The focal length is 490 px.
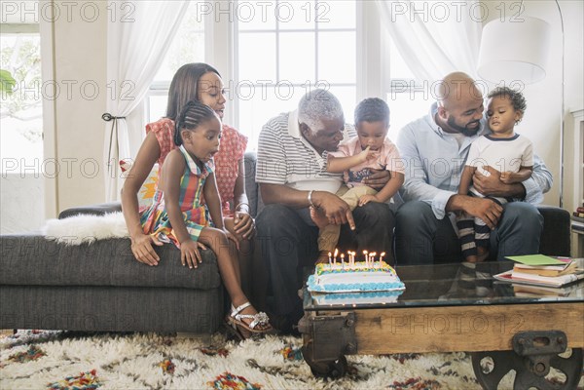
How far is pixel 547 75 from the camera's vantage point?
3219 mm

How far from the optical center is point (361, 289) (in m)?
1.39

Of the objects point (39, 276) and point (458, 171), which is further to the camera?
point (458, 171)

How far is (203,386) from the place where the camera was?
1.49 m

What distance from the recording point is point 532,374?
50.4 inches

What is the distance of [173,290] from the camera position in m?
1.90

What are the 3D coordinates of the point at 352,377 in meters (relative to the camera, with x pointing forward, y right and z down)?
(1.52, 0.19, 0.56)

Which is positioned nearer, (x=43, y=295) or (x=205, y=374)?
(x=205, y=374)

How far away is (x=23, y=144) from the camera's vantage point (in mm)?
5027

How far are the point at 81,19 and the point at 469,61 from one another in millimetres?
2650

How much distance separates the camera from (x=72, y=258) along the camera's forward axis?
1.90m

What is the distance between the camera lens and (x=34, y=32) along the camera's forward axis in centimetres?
495

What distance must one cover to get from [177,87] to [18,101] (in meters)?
3.66

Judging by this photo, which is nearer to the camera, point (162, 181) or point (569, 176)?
point (162, 181)

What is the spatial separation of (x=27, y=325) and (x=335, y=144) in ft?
4.77

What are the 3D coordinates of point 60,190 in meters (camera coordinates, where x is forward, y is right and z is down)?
(3.57, -1.67, -0.03)

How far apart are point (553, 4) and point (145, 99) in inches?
110

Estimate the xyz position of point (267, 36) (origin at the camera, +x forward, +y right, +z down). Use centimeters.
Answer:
(339, -17, -108)

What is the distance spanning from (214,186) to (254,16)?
1.77 metres

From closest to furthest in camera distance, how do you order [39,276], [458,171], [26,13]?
1. [39,276]
2. [458,171]
3. [26,13]

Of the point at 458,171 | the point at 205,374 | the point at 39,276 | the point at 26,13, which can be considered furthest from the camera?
the point at 26,13

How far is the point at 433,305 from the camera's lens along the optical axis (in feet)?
4.04

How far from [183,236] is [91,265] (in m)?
0.37
